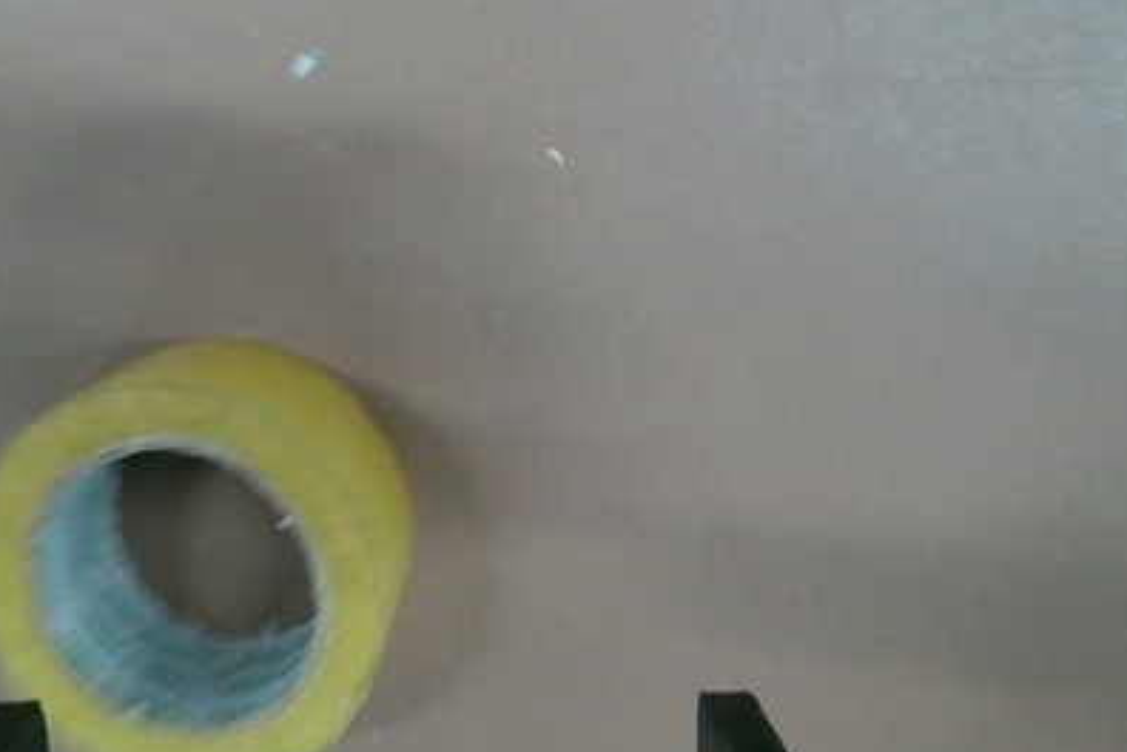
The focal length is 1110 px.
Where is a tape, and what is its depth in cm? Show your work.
Pixel: (172, 702)
Edge pixels: (8, 686), (394, 460)
Apparent span = sqrt((394 - 8)^2 + (686 - 460)^2) = 447 px
Real span: about 11.3 cm
Depth = focal length * real span / apparent span = 1110 * 11.3 / 447 = 28.1 cm
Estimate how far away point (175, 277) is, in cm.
30.3
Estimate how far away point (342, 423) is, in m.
0.29
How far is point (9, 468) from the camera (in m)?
0.27
